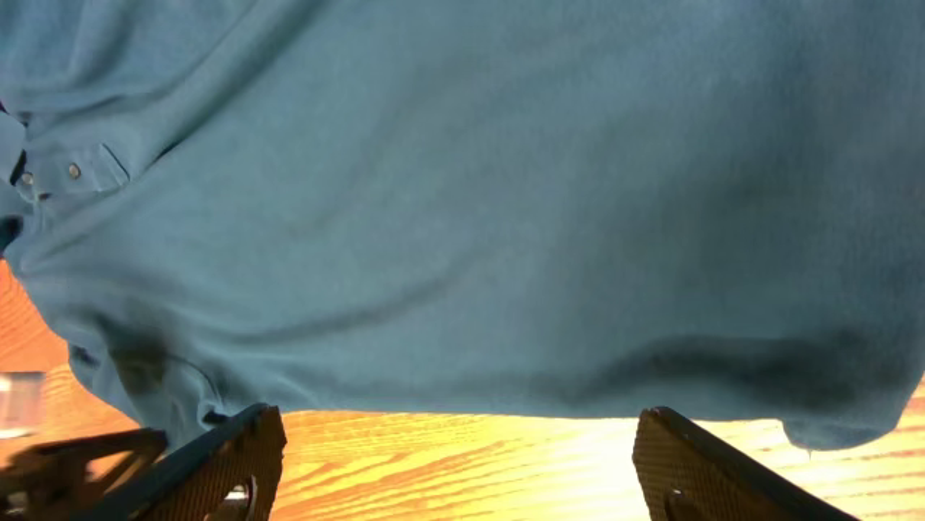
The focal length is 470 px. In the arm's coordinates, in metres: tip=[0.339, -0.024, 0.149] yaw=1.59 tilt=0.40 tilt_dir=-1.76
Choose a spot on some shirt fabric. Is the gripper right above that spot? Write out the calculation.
Shirt fabric: pixel (547, 209)
Going straight down, the gripper lands at: (582, 230)
Offset right in the image ≈ -0.019 m
Offset up in the image ≈ 0.008 m
Image right, in the arm's axes = (cos(yaw), sin(yaw)) = (cos(1.59), sin(1.59)) = (-0.019, 1.000)
Image up, in the arm's axes = (-sin(yaw), cos(yaw)) = (-1.000, -0.019)
Move = offset right × image right + offset up × image up = -0.019 × (-0.019, 1.000) + 0.008 × (-1.000, -0.019) = (-0.008, -0.019) m
New position = tip + move = (0.339, -0.024) + (-0.008, -0.019) = (0.331, -0.043) m
Distance to move = √((-0.008)² + (-0.019)²) = 0.021 m
Lined up (within 0.02 m)? 0.021 ≥ 0.02, so no
